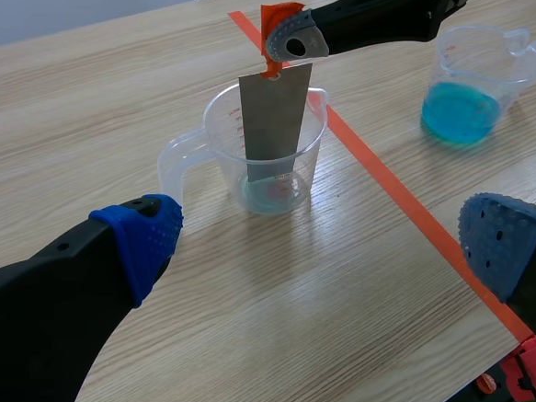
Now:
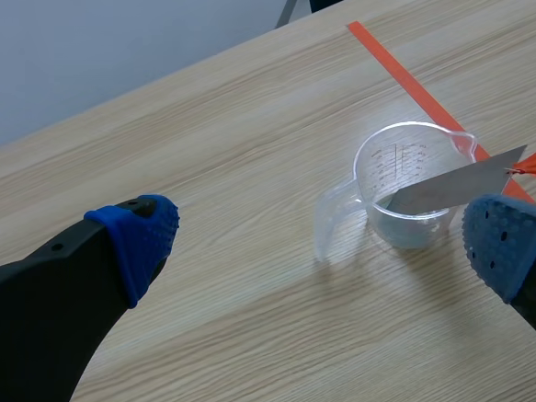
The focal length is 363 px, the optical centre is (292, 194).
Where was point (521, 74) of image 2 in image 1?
[385, 66]
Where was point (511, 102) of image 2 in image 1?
[375, 89]
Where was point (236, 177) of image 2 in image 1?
[87, 147]
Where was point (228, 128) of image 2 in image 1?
[85, 98]
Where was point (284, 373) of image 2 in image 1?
[114, 358]
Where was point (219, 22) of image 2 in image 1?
[107, 17]
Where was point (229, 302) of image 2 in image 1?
hidden
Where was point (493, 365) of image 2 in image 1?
[346, 327]
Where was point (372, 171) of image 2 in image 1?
[232, 133]
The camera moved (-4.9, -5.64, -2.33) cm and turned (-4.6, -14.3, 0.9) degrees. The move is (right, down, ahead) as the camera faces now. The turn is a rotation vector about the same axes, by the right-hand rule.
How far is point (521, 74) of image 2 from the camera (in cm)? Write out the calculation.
Same point in image 1: (385, 66)
Lens distortion: small
Corrected for the turn = (385, 66) rotated by (4.6, 14.3, -0.9) degrees = (493, 14)
Disparity in y = 14 − 74 = -60 px
Pixels from centre = 14 − 194 = -180 px
Depth = (focal length × move down − pixels from centre × move ahead) ÷ disparity = (363 × (-5.64) − (-180) × (-2.33)) ÷ (-60) = (-2047.32 − 419.4) ÷ (-60) = -2466.72 ÷ (-60) = 41.1 cm
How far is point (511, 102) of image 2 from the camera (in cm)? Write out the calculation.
Same point in image 1: (375, 89)
Lens distortion: small
Corrected for the turn = (375, 89) rotated by (4.6, 14.3, -0.9) degrees = (480, 42)
Disparity in y = 42 − 102 = -60 px
Pixels from centre = 42 − 194 = -152 px
Depth = (focal length × move down − pixels from centre × move ahead) ÷ disparity = (363 × (-5.64) − (-152) × (-2.33)) ÷ (-60) = (-2047.32 − 354.16) ÷ (-60) = -2401.48 ÷ (-60) = 40.0 cm
